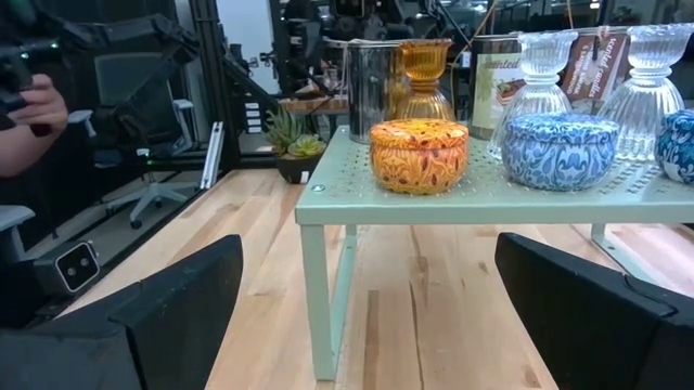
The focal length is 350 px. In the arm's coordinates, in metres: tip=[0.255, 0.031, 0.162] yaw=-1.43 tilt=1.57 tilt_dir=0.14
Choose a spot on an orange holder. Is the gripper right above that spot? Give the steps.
Orange holder: pixel (419, 155)
Where the gripper would land: below the image
Gap right in the image ≈ 0.029 m
Gap up in the image ≈ 0.095 m
Image right, in the arm's axes = (cos(yaw), sin(yaw)) = (cos(-1.43), sin(-1.43)) = (0.140, -0.990)
Image up, in the arm's axes = (-sin(yaw), cos(yaw)) = (0.990, 0.140)
Move = gap right × image right + gap up × image up = 0.029 × (0.140, -0.990) + 0.095 × (0.990, 0.140) = (0.098, -0.015) m
Target = tip + move = (0.255, 0.031) + (0.098, -0.015) = (0.353, 0.016) m
Distance to move = √(0.098² + (-0.015)²) = 0.099 m
Lined up (within 0.02 m)? 0.099 ≥ 0.02, so no
